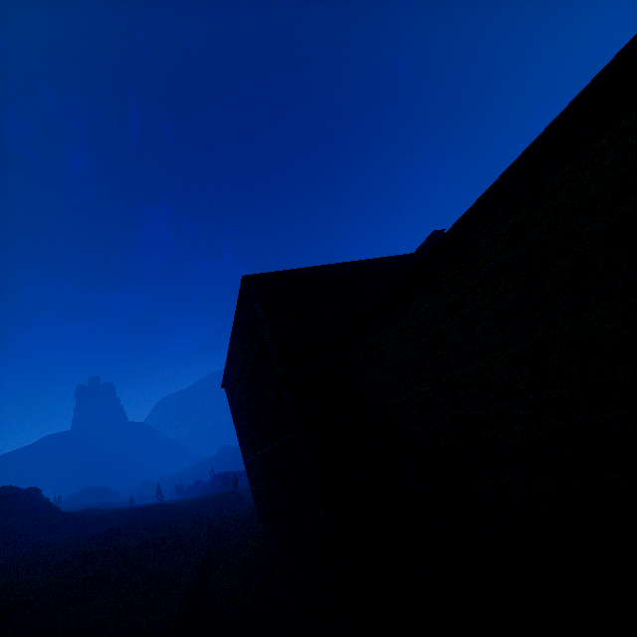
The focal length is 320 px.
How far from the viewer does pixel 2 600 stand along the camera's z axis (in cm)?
1439

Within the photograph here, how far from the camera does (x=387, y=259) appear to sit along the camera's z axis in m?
15.5

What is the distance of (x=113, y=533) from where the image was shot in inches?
1268

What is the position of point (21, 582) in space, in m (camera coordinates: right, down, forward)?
(-15.48, 13.77, 16.59)

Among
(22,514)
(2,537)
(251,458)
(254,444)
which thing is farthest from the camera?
(22,514)

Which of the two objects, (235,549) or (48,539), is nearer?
(235,549)

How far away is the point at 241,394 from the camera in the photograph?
1944 cm

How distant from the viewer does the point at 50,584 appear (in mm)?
16625

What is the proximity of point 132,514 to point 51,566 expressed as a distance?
80.7 feet

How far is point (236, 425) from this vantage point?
24.1 metres

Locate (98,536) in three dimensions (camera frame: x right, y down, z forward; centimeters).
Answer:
(-2232, 2212, 3225)

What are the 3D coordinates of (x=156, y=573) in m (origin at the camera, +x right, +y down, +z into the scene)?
(-10.13, 15.99, 19.95)

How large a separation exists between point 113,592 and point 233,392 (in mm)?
11806

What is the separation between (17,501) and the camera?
4141cm

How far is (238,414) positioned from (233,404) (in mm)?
1382

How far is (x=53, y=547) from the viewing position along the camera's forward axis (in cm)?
3020

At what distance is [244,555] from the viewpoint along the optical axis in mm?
19156

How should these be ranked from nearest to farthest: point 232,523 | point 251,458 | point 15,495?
point 251,458 → point 232,523 → point 15,495

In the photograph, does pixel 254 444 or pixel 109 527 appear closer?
pixel 254 444

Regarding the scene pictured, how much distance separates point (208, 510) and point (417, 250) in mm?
41850

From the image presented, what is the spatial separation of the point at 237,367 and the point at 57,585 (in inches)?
563

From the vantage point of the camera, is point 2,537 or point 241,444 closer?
point 241,444

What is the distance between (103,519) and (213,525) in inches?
832
